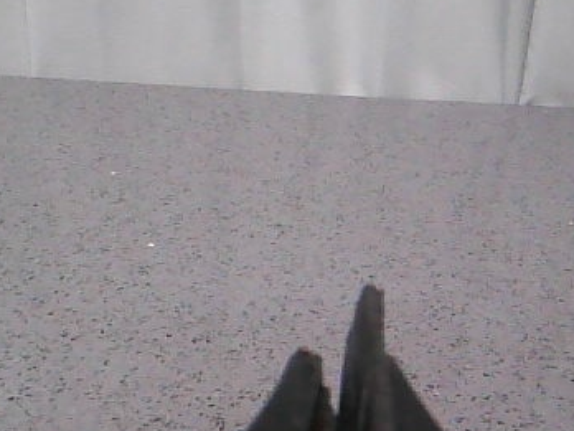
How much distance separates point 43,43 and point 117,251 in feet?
1.011

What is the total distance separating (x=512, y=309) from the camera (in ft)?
1.474

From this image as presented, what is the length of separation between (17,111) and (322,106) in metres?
0.250

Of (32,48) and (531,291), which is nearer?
(531,291)

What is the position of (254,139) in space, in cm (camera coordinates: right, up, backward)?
(-2.5, 6.0, -64.3)

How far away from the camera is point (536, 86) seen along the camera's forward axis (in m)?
0.735

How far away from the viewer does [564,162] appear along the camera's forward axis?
0.631m

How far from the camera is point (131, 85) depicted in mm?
735

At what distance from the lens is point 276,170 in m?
0.597

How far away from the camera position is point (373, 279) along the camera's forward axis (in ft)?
1.545

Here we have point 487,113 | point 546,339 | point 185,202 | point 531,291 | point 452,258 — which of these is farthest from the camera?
point 487,113

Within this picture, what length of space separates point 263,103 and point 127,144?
0.462ft

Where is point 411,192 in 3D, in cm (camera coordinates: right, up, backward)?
(8.9, 1.7, -57.4)

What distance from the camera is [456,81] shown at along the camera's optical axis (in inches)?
29.02

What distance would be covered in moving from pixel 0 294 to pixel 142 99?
0.965ft

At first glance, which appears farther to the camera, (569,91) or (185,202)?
(569,91)

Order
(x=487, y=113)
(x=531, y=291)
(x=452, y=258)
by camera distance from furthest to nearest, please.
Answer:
1. (x=487, y=113)
2. (x=452, y=258)
3. (x=531, y=291)

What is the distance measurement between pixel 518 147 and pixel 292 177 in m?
0.200

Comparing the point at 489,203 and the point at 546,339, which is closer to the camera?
the point at 546,339

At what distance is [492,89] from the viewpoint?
0.740 metres

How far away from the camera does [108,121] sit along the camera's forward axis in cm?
66.2

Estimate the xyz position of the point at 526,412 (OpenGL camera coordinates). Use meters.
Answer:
(0.113, -0.093, -0.375)

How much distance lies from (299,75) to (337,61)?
3.7 centimetres
